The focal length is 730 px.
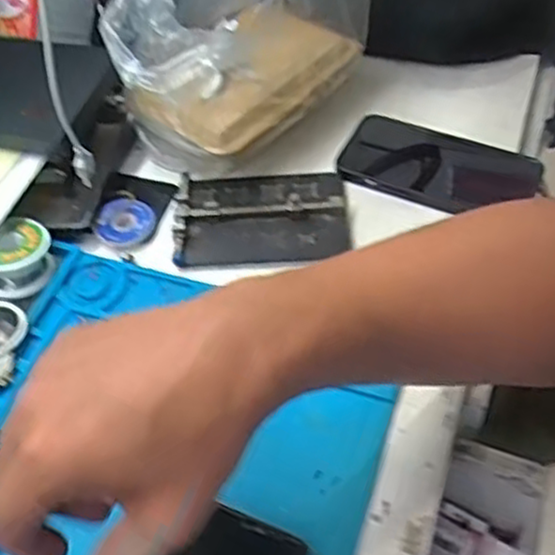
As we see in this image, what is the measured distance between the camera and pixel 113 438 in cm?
28.0

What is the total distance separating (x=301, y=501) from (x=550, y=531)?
14.0 centimetres

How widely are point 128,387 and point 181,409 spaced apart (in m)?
0.02

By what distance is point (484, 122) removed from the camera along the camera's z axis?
604 mm

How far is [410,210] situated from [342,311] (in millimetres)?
269

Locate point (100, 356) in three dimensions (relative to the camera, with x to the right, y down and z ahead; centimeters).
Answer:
(-7.4, 3.3, 30.2)

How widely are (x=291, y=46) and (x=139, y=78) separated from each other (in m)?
0.15

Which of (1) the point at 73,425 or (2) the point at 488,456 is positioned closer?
(1) the point at 73,425

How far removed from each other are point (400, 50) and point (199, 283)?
314mm

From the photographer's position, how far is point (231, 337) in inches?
11.87

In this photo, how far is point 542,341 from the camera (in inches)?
14.20

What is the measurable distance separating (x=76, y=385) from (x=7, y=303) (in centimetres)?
23.1

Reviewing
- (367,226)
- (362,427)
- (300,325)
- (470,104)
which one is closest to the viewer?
(300,325)

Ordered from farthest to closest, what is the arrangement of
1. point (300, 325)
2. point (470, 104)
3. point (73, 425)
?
point (470, 104) > point (300, 325) > point (73, 425)

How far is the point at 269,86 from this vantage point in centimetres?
57.9

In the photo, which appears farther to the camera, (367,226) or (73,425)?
(367,226)

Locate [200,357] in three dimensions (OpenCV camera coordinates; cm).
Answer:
(-3.1, 3.2, 29.6)

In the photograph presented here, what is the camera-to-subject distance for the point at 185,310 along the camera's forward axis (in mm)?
320

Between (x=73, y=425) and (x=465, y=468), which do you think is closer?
(x=73, y=425)

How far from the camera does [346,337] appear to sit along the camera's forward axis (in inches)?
12.42

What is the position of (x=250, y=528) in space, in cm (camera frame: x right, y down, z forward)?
(-1.5, 13.3, 40.2)

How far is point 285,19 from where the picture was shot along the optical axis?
59.5 cm

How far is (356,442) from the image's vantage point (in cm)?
43.9
